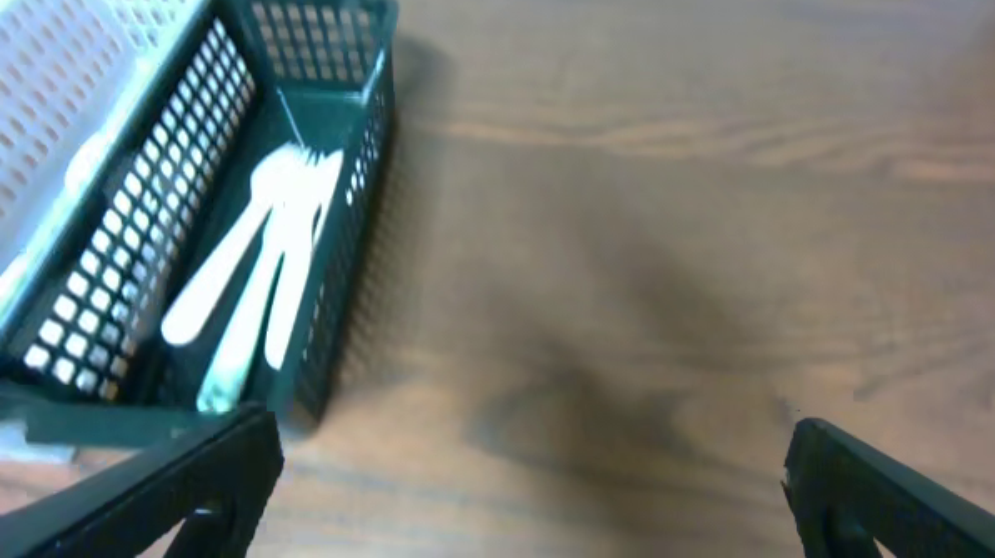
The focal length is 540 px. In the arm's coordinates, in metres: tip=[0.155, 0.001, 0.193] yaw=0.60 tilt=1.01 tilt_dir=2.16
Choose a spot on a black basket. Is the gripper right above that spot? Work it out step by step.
Black basket: pixel (275, 72)
Going straight down, the gripper lands at: (520, 553)
Error right in the picture ≈ -0.190 m
Error up in the picture ≈ 0.315 m
Picture right, in the arm's axes = (cos(yaw), sin(yaw)) = (cos(0.60), sin(0.60)) = (0.825, 0.565)
Picture up, in the arm's axes = (-sin(yaw), cos(yaw)) = (-0.565, 0.825)
Move = error right × picture right + error up × picture up = -0.190 × (0.825, 0.565) + 0.315 × (-0.565, 0.825) = (-0.335, 0.153) m
New position = tip + move = (0.155, 0.001) + (-0.335, 0.153) = (-0.180, 0.154) m
Distance to move = √((-0.335)² + 0.153²) = 0.368 m
Lined up (within 0.02 m)? 0.368 ≥ 0.02, so no
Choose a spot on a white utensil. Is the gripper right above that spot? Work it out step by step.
White utensil: pixel (202, 292)
Going straight down, the gripper lands at: (520, 553)
Error right in the picture ≈ -0.192 m
Error up in the picture ≈ 0.134 m
Picture right, in the arm's axes = (cos(yaw), sin(yaw)) = (cos(0.60), sin(0.60)) = (0.825, 0.565)
Picture up, in the arm's axes = (-sin(yaw), cos(yaw)) = (-0.565, 0.825)
Move = error right × picture right + error up × picture up = -0.192 × (0.825, 0.565) + 0.134 × (-0.565, 0.825) = (-0.234, 0.002) m
New position = tip + move = (0.155, 0.001) + (-0.234, 0.002) = (-0.079, 0.003) m
Distance to move = √((-0.234)² + 0.002²) = 0.234 m
Lined up (within 0.02 m)? 0.234 ≥ 0.02, so no
